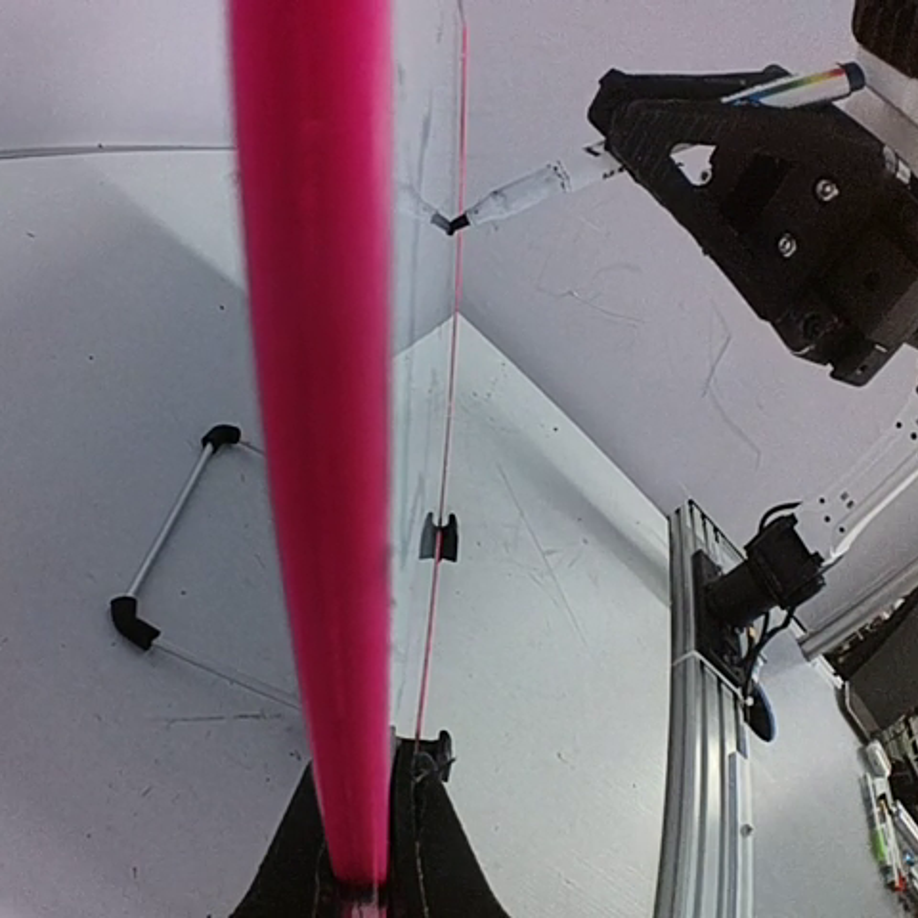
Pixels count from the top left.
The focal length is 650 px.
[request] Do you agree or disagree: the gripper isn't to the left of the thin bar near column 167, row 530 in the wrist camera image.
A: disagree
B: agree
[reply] B
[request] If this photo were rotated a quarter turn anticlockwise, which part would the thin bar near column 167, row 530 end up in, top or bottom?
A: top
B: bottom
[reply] B
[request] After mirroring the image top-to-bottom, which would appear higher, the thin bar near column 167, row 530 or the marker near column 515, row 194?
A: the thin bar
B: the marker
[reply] A
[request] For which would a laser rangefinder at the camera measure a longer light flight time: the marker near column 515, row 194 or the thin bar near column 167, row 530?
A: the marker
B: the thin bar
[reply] B
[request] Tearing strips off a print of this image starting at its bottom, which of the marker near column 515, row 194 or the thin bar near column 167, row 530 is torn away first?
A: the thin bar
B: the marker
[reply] A
